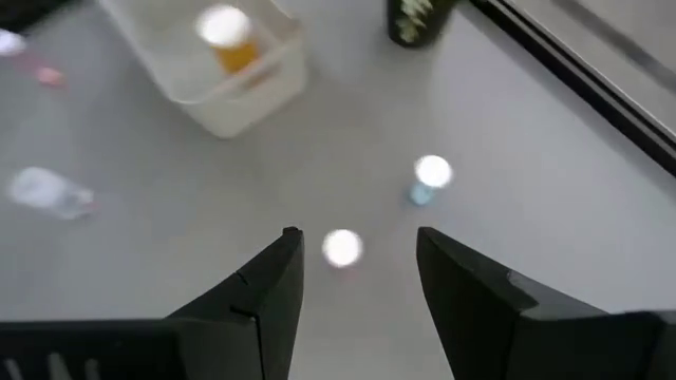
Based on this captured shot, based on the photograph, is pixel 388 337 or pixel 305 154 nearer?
pixel 388 337

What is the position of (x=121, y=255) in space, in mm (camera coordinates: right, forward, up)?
(-201, 318, -65)

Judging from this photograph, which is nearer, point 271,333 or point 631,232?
point 271,333

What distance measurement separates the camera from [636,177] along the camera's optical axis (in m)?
0.31

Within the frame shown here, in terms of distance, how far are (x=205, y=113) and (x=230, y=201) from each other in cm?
8.5

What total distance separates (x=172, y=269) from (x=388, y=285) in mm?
194

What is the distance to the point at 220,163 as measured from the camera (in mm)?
345

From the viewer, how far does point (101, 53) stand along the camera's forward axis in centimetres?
40.3

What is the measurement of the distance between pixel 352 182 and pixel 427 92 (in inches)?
4.99

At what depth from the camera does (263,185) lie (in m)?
0.33

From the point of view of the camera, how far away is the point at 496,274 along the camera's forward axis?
7.2 cm

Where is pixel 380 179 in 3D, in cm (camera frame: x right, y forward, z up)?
(4.3, 32.6, 0.6)

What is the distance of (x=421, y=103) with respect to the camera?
1.153 feet

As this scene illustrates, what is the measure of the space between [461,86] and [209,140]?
268 mm

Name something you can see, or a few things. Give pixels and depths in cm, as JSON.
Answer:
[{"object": "bluish bottle", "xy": [429, 176], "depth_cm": 25.9}, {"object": "orange-amber bottle", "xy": [228, 42], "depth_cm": 31.2}, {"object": "white bin", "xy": [248, 106], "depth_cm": 32.3}]

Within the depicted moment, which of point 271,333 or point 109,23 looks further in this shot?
point 109,23

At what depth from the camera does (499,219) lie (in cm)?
30.5

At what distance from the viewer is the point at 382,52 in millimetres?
377
